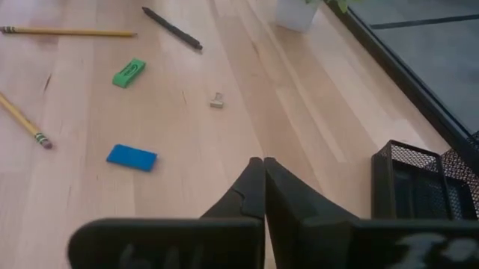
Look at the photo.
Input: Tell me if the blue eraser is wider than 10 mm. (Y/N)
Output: Y
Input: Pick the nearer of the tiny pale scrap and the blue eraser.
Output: the blue eraser
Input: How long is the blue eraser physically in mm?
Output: 50 mm
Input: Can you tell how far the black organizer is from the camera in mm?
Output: 251 mm
